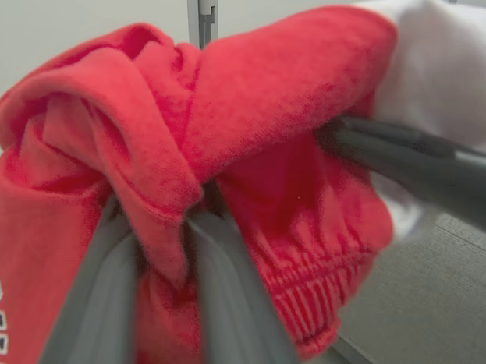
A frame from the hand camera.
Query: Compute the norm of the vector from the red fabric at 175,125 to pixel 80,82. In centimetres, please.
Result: 2.3 cm
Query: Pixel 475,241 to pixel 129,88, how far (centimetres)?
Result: 44.4 cm
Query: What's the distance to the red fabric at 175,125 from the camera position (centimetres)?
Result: 8.0 cm
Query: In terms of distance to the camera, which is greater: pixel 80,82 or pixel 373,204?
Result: pixel 373,204
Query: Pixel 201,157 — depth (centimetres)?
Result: 7.9 cm
